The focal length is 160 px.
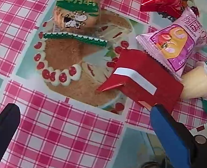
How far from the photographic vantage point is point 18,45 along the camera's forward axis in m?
0.153

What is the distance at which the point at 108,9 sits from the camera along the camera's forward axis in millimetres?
187

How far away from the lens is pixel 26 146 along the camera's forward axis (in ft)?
0.456

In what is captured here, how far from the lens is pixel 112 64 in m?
0.174

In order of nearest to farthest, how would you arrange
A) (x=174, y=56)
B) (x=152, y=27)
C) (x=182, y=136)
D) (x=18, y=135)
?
(x=182, y=136) → (x=18, y=135) → (x=174, y=56) → (x=152, y=27)

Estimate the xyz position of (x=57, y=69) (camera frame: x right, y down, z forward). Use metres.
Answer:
(-0.046, -0.015, 0.159)

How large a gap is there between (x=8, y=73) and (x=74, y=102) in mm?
74

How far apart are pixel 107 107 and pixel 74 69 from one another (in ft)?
0.168

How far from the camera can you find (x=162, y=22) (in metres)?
0.204

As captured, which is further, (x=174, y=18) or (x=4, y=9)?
(x=174, y=18)

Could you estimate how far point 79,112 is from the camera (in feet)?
0.517

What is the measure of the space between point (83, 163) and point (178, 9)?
22.3 centimetres

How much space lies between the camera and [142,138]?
168 mm

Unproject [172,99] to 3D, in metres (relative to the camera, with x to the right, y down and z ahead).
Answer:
(0.071, 0.018, 0.157)

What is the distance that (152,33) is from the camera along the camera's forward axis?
0.169 metres

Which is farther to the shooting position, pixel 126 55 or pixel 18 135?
pixel 126 55

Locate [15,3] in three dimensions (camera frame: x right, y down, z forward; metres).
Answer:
(-0.106, -0.095, 0.159)

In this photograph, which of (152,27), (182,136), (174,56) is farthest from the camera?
(152,27)

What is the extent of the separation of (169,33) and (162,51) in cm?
2.1

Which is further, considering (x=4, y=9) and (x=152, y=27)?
(x=152, y=27)

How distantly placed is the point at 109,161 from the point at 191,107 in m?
0.121

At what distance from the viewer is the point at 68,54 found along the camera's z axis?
165mm

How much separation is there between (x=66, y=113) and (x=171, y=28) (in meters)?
0.146
